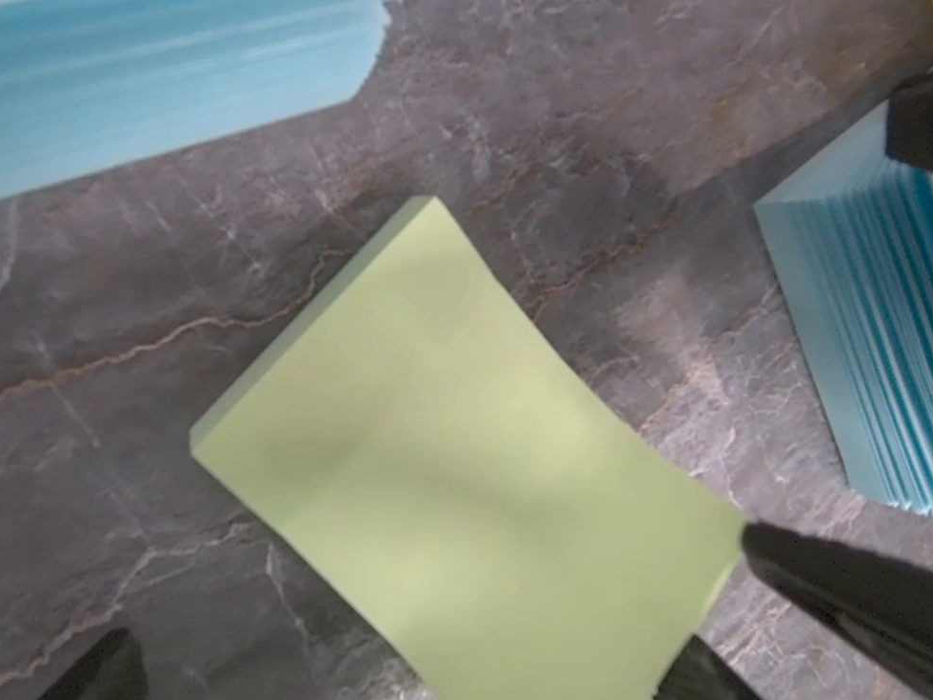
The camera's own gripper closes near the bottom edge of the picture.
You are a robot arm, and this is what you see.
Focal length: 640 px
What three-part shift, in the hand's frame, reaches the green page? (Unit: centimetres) 0.0 centimetres right / 2.0 centimetres up / 1.3 centimetres forward
